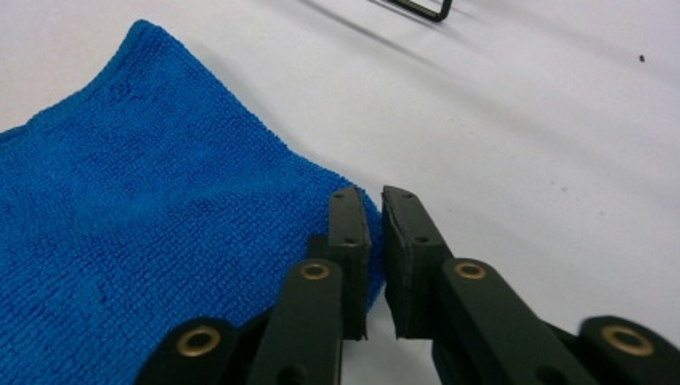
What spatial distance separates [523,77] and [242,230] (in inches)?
5.57

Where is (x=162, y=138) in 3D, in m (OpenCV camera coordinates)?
(-0.068, -0.021, 0.134)

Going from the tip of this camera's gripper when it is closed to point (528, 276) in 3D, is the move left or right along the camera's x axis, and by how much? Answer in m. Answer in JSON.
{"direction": "right", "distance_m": 0.058}

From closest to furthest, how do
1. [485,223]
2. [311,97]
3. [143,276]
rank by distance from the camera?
1. [143,276]
2. [485,223]
3. [311,97]

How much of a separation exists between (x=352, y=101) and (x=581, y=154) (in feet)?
0.321

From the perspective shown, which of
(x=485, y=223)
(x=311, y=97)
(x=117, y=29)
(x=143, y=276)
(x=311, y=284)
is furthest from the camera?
(x=117, y=29)

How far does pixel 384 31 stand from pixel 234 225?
12.7cm

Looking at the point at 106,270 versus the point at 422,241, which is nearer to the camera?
the point at 422,241

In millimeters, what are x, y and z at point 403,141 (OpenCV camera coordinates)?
(27, -21, 147)

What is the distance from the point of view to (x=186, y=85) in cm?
14.5

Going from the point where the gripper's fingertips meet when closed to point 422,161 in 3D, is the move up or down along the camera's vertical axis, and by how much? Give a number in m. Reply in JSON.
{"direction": "up", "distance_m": 0.019}

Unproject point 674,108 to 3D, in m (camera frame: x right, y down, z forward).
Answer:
(0.144, -0.036, 0.149)

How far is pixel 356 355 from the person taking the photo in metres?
0.114

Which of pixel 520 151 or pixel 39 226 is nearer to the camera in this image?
pixel 39 226

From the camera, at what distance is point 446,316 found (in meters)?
0.068

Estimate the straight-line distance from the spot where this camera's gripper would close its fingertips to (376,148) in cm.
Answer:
4.2

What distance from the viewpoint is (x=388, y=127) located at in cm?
15.0

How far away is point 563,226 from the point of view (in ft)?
0.424

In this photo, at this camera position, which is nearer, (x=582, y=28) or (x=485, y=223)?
(x=485, y=223)

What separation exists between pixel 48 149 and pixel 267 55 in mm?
99

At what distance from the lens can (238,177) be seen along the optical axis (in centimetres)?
12.0

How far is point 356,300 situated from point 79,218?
9.5cm

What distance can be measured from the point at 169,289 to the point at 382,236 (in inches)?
2.39

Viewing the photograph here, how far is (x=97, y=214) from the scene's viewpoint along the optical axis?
0.112 m

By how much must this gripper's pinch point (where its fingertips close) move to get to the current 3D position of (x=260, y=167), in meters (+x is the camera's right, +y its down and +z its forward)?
(-0.036, -0.015, 0.010)

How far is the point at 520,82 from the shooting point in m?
0.158

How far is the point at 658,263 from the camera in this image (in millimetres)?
122
